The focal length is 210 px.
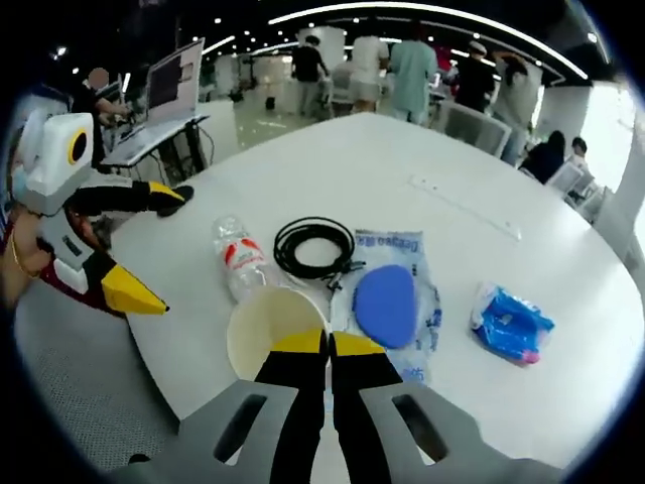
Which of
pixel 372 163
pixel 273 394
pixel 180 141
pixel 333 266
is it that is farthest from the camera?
pixel 180 141

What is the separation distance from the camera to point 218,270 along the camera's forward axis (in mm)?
268

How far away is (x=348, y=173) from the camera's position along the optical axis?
0.456 meters

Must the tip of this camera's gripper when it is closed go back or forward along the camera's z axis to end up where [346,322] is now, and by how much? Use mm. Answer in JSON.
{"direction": "forward", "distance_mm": 88}

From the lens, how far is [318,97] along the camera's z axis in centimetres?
288.0

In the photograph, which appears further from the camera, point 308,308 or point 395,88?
point 395,88

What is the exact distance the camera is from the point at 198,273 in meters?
0.262

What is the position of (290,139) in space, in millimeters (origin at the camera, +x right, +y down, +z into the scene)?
(-114, -312, 619)

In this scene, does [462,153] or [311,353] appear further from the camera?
[462,153]

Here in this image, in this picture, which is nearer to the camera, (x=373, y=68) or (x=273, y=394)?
(x=273, y=394)

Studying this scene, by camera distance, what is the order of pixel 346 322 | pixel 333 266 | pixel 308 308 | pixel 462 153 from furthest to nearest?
pixel 462 153 > pixel 333 266 > pixel 346 322 > pixel 308 308

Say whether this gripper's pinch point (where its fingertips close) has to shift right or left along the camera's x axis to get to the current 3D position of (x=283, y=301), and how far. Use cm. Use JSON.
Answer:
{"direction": "left", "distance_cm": 3.9}

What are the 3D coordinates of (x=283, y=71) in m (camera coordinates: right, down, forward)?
(-0.927, -3.585, 3.476)

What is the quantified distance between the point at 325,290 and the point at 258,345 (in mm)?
137

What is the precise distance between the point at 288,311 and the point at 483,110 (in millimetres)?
2700

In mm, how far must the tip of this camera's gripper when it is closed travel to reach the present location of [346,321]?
95

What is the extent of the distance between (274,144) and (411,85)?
160.8 cm

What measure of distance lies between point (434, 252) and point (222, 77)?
17.999 ft

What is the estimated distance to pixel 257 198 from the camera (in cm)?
38.8

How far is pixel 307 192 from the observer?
40.1 cm

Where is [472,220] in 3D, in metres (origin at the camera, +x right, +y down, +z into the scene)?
(0.289, -0.036, 0.354)

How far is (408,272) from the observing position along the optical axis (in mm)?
258

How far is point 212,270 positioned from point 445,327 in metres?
0.316

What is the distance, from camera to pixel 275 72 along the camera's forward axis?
3512mm

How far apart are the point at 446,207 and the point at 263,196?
1.196ft

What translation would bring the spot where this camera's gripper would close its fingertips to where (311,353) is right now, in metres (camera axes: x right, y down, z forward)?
(-0.018, -0.006, -0.045)

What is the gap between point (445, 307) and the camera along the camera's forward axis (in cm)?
23.1
